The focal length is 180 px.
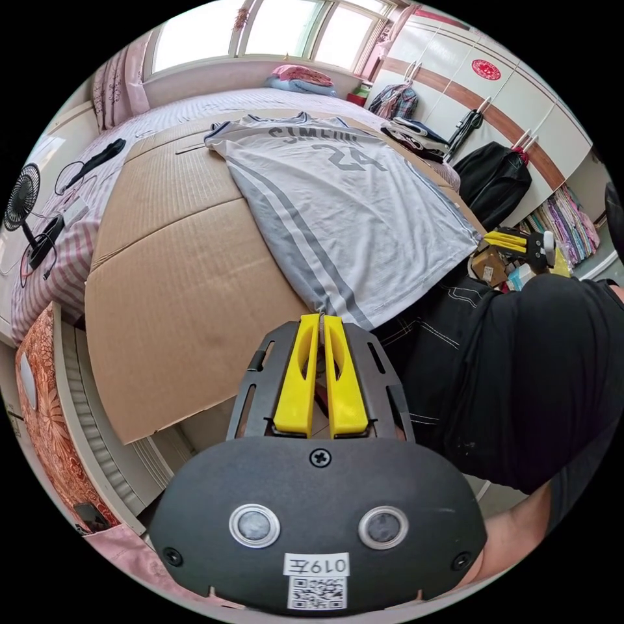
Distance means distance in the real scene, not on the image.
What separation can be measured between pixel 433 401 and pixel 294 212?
1.037 feet

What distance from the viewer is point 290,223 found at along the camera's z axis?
220mm

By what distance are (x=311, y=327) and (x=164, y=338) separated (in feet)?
0.513

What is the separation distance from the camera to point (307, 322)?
11.6cm

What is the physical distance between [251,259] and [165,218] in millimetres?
160

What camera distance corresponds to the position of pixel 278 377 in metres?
0.078

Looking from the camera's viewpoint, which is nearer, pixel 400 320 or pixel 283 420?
pixel 283 420

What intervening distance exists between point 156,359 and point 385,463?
0.207 meters

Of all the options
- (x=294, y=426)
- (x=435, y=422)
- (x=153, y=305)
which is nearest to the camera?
(x=294, y=426)

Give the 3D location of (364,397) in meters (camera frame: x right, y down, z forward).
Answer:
(0.021, 0.034, 0.070)

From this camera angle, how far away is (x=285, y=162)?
10.69 inches

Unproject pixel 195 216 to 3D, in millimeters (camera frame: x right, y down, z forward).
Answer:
(-163, -137, 198)

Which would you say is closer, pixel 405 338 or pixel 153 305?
pixel 153 305

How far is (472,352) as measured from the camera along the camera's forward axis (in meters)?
0.176

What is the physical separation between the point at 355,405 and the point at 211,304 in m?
0.168

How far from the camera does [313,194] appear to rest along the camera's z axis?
251 millimetres

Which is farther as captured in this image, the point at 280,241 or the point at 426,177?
the point at 426,177

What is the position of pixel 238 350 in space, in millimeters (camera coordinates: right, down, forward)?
(-73, 33, 167)

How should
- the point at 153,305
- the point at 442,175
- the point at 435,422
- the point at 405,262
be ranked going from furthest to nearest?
the point at 442,175, the point at 405,262, the point at 435,422, the point at 153,305

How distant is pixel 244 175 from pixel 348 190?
180 mm

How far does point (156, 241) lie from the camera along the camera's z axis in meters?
0.174

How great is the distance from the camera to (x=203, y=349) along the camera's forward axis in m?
0.158

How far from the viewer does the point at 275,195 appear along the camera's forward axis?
232 mm
